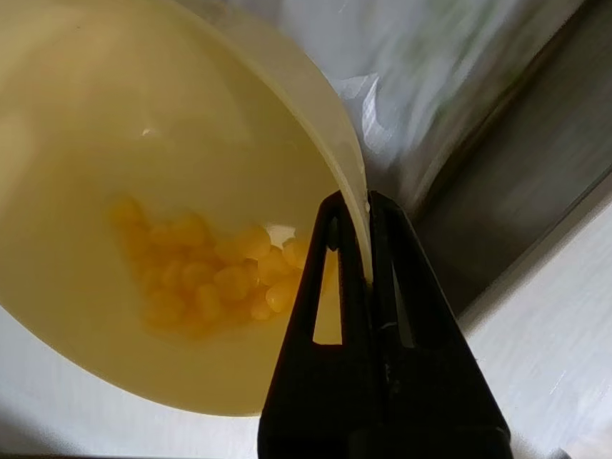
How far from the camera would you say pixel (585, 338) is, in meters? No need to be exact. 0.23
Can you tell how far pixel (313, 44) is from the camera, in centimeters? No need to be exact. 37
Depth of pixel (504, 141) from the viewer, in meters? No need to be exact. 0.40
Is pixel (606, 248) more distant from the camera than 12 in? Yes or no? no
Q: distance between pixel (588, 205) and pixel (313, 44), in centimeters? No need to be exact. 25
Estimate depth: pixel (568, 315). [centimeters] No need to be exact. 23
